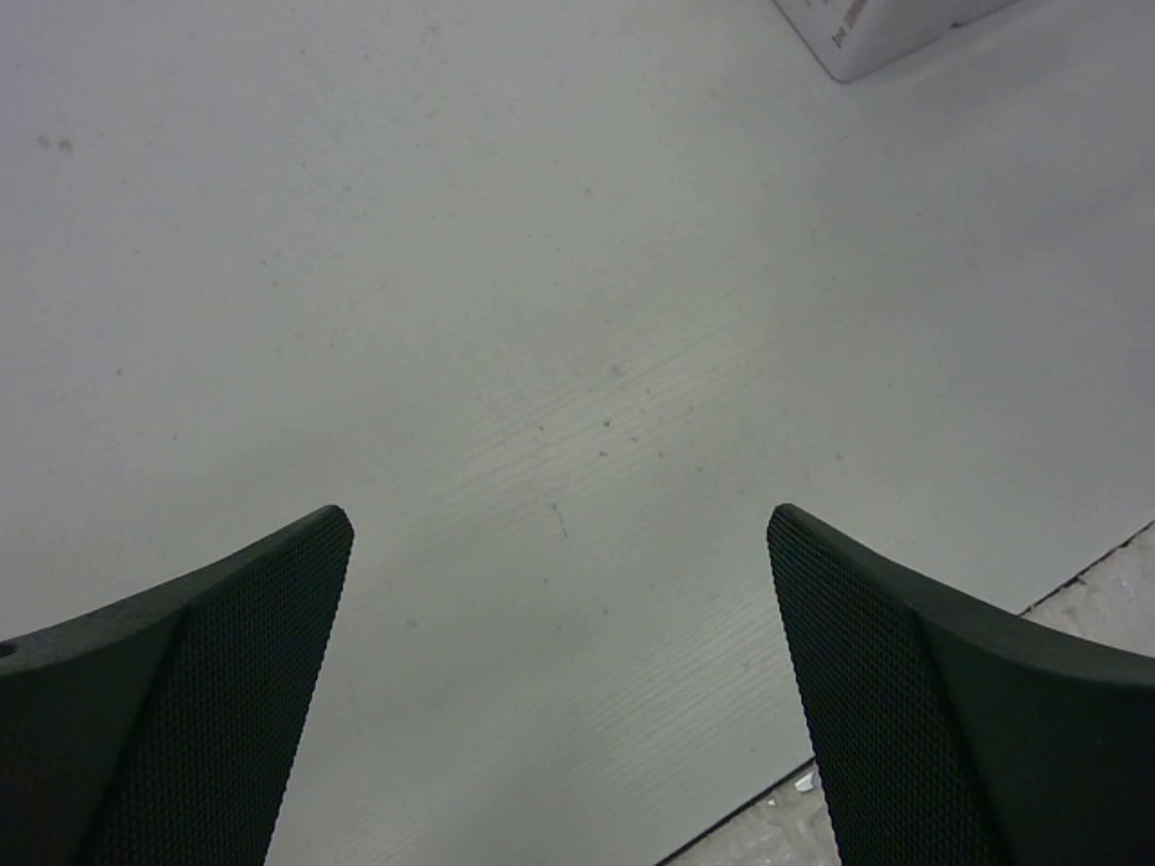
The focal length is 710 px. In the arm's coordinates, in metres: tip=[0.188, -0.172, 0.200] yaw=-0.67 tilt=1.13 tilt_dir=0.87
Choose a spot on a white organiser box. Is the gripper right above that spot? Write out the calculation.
White organiser box: pixel (856, 36)
Going straight down, the gripper lands at: (535, 604)
Error right in the image ≈ 0.172 m
Error up in the image ≈ 0.308 m
Image right, in the arm's axes = (cos(yaw), sin(yaw)) = (cos(-0.67), sin(-0.67)) = (0.784, -0.621)
Image up, in the arm's axes = (-sin(yaw), cos(yaw)) = (0.621, 0.784)
Move = error right × image right + error up × image up = 0.172 × (0.784, -0.621) + 0.308 × (0.621, 0.784) = (0.326, 0.135) m
Goal = tip + move = (0.188, -0.172) + (0.326, 0.135) = (0.514, -0.037) m
Distance to move = √(0.326² + 0.135²) = 0.353 m
Lined up (within 0.02 m)? 0.353 ≥ 0.02, so no
